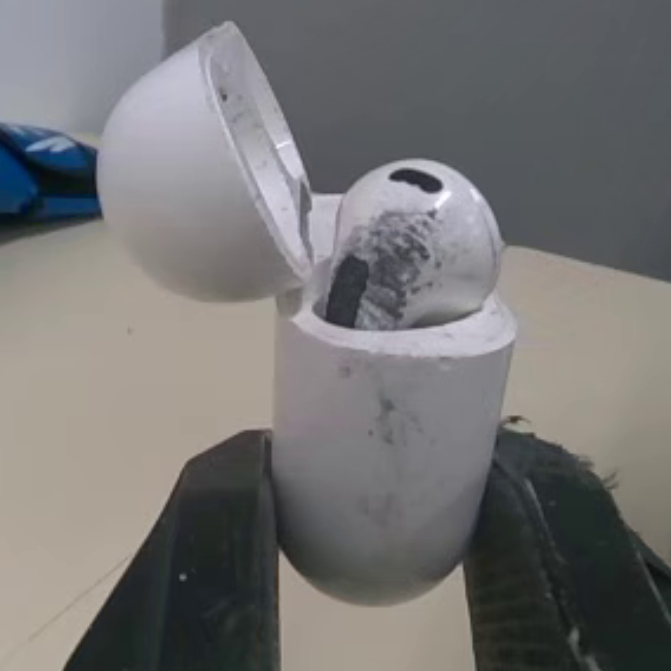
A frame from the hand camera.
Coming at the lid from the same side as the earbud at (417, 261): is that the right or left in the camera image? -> right
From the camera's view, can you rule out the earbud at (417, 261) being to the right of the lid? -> no
